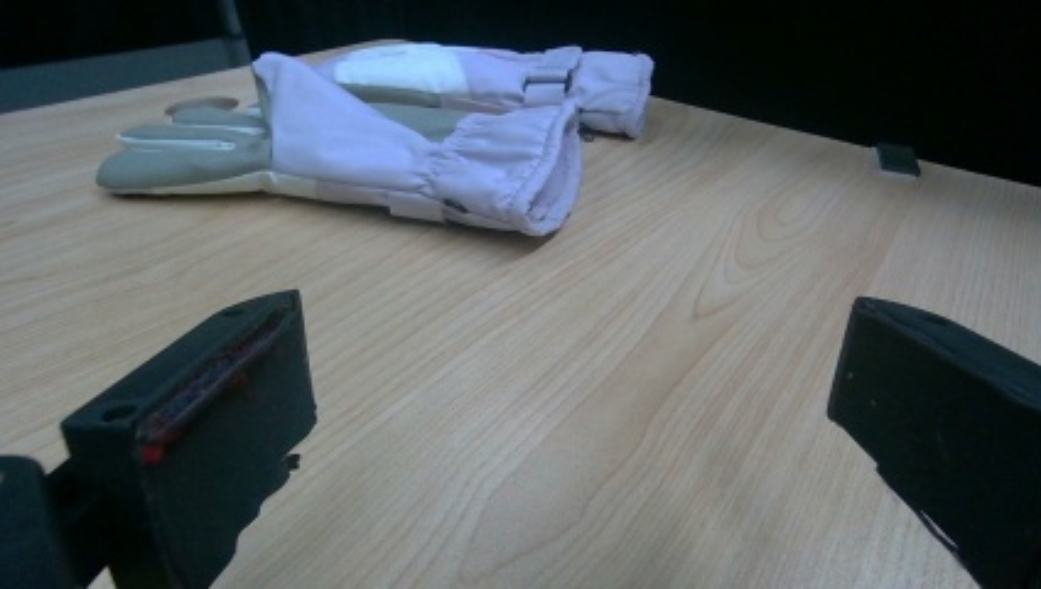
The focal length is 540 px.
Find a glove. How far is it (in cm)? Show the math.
Pixel: (428, 74)
Endpoints: (342, 54), (646, 96)
Apparent size = sqrt((646 - 342)^2 + (96 - 54)^2) = 307 px
Physical size: about 21.4 cm
Distance from the camera = focal length * physical size / apparent size = 540 * 21.4 / 307 = 37.6 cm
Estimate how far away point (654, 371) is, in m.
0.183
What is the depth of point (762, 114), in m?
0.420
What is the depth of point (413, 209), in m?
0.251
